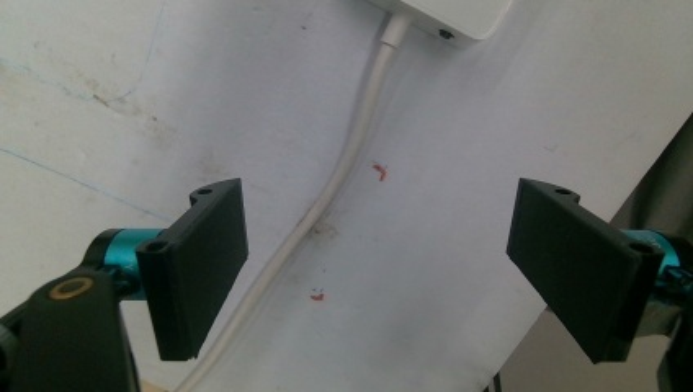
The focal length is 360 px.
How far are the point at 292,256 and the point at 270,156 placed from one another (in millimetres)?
67

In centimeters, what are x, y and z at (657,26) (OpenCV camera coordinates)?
(16.9, -9.2, 19.2)

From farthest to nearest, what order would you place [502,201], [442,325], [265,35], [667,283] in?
1. [442,325]
2. [502,201]
3. [265,35]
4. [667,283]

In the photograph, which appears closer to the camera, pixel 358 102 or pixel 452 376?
pixel 358 102

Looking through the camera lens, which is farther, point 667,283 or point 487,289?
point 487,289

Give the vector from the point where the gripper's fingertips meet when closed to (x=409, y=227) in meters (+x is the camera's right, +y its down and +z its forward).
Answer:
(0.030, 0.018, 0.115)

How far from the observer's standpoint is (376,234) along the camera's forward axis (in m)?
0.228

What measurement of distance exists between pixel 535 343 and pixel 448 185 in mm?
134

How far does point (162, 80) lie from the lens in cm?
20.7

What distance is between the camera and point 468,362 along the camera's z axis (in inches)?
9.90

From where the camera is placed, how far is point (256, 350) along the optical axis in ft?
0.833

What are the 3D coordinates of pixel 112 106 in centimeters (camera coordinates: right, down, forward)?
(-14.1, -5.4, 21.1)

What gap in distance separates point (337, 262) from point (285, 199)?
0.175 ft

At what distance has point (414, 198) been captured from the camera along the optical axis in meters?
0.221

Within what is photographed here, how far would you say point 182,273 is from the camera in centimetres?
7.2

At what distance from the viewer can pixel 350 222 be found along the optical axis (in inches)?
8.91

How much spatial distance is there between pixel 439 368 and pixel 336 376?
2.94 inches

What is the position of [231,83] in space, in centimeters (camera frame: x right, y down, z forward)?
(-6.7, -6.5, 20.6)

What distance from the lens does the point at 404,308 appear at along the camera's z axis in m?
0.241

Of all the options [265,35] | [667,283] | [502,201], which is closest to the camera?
[667,283]

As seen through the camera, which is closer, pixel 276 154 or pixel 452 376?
pixel 276 154

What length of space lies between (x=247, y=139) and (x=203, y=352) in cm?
16.0

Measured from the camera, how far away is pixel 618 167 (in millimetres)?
212

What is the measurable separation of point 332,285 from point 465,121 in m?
0.134

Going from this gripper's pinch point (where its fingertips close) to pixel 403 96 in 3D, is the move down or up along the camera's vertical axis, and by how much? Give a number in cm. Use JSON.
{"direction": "up", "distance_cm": 5.9}

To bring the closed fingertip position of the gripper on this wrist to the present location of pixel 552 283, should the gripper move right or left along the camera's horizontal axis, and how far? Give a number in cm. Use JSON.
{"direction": "right", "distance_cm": 4.3}

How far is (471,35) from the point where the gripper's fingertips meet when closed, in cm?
10.9
